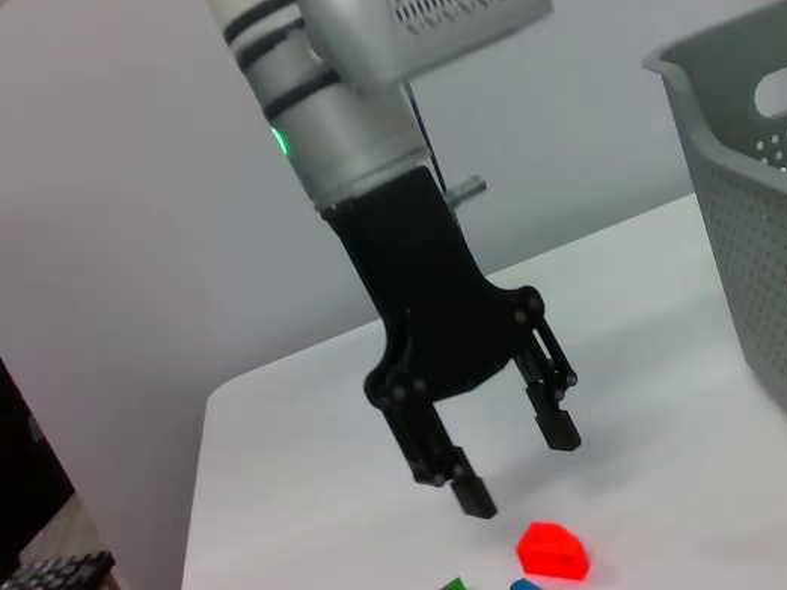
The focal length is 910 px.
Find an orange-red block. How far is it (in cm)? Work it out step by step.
Pixel: (554, 550)
Edges: (518, 545), (586, 556)
Apparent span = √((586 - 518)² + (556 - 545)²) = 69 px
True span ≈ 3.4 cm
Depth = focal length · true span / apparent span = 910 · 3.4 / 69 = 44.8 cm
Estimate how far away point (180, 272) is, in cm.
80.4
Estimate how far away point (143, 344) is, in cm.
81.5
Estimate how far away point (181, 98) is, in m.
0.764
